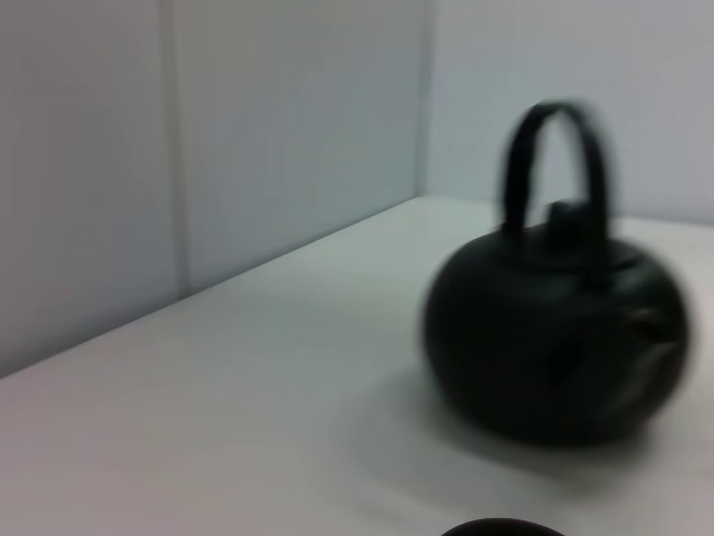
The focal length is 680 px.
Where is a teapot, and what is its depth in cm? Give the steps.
Pixel: (552, 345)
Opposite edges: (478, 239), (687, 353)
Apparent size = √((687 - 478)² + (353 - 239)²) = 238 px
Physical size ≈ 11.0 cm
Depth = focal length × physical size / apparent size = 680 × 11.0 / 238 = 31.4 cm
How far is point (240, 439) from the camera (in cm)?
34.1
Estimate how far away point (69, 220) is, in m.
0.433
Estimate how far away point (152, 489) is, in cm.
30.4
